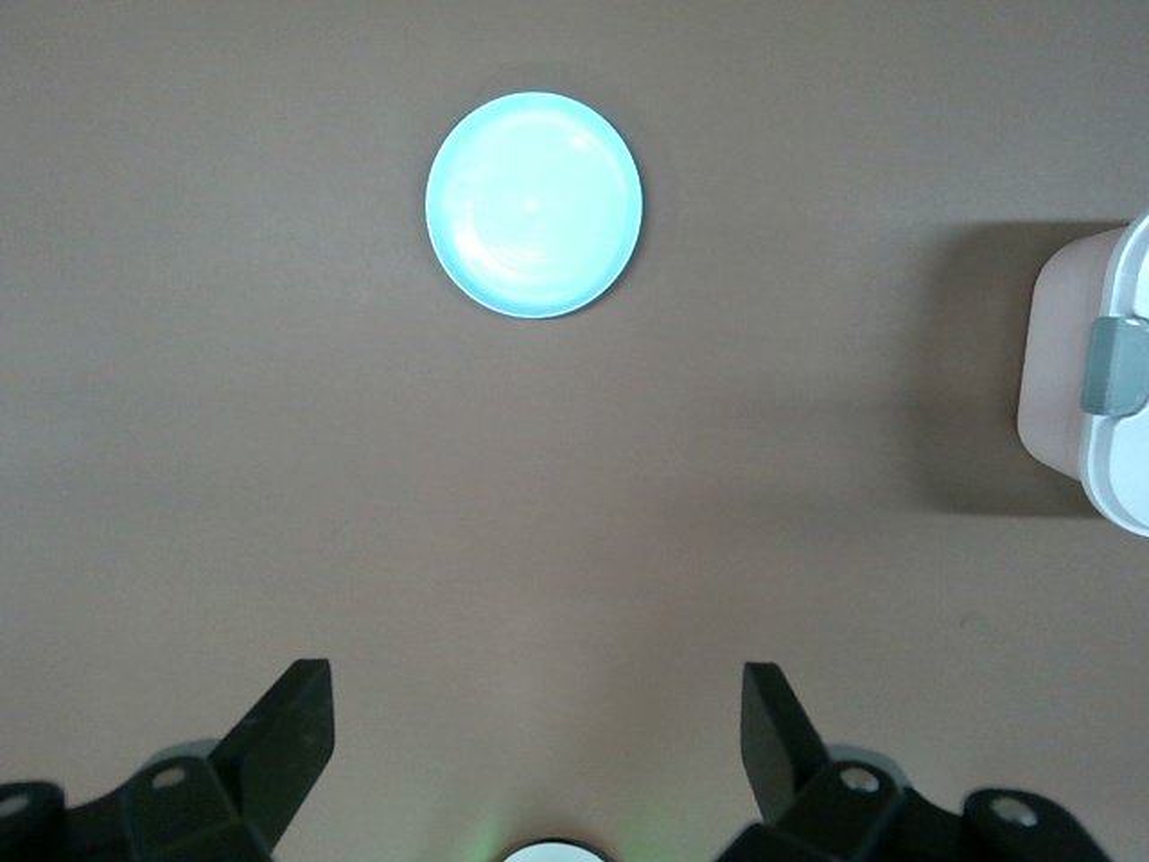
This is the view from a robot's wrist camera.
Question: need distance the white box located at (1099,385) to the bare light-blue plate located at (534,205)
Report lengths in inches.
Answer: roughly 17.5 inches

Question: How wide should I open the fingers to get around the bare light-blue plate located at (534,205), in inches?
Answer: roughly 7.4 inches

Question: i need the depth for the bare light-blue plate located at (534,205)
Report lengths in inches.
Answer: roughly 23.6 inches

